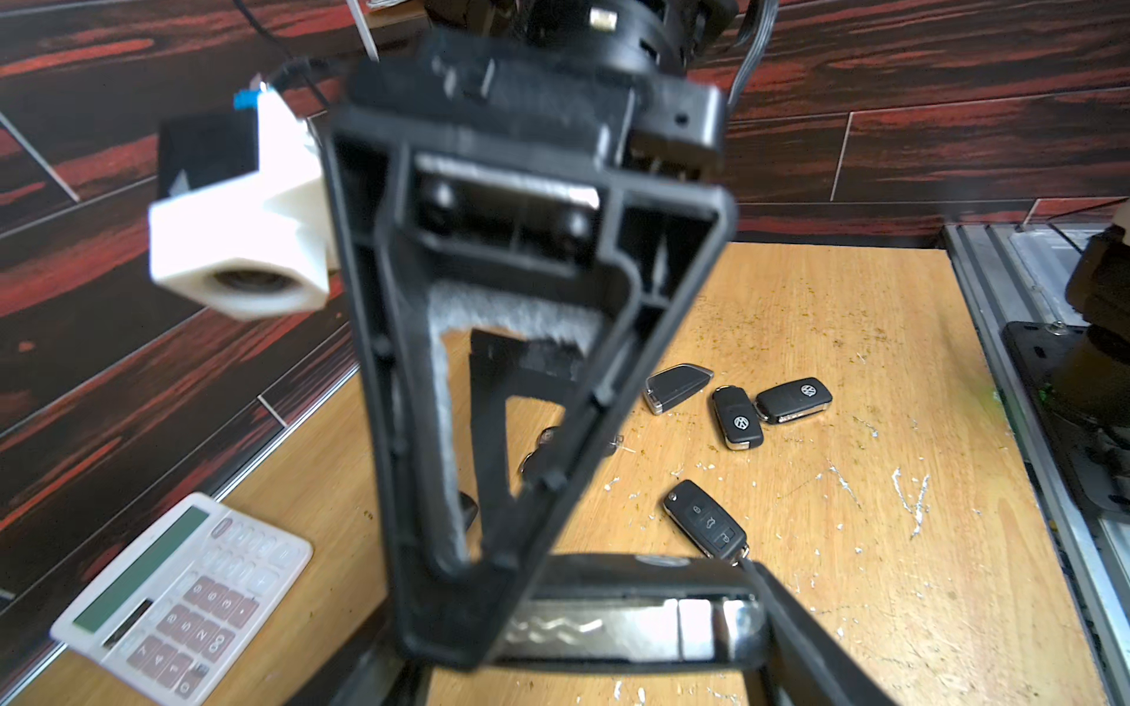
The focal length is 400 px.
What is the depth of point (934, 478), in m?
0.314
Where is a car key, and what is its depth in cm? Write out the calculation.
Location: (692, 508)
Opposite edges: (691, 539), (722, 508)
Apparent size = sqrt((722 - 691)^2 + (539 - 508)^2) = 44 px
Actual size ≈ 3.4 cm
Distance = focal length * actual size / apparent size = 400 * 3.4 / 44 = 30.9 cm
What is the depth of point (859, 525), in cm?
30.0
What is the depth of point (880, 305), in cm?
46.0
